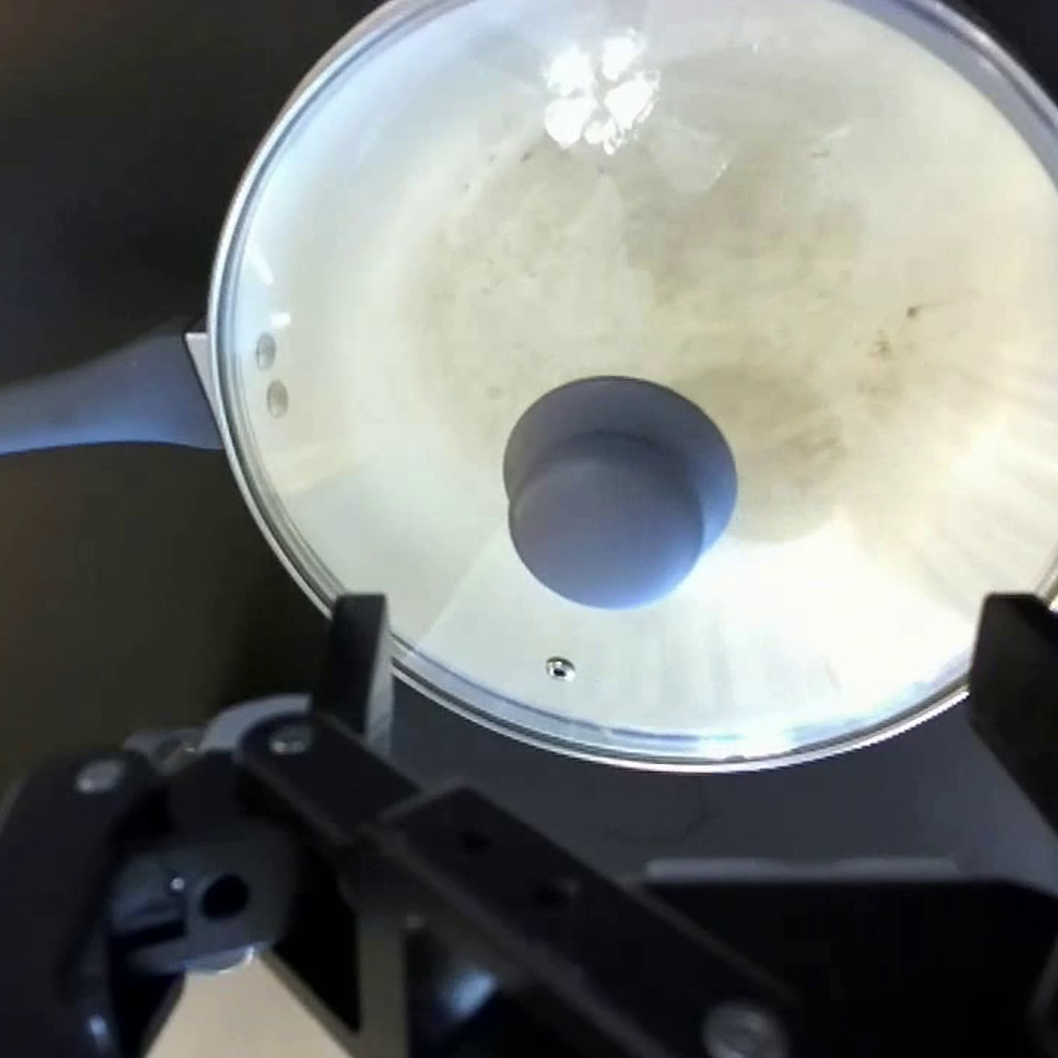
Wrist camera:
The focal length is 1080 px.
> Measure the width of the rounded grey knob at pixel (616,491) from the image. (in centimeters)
6.4 cm.
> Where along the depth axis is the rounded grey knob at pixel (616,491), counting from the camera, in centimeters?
27.6 cm.
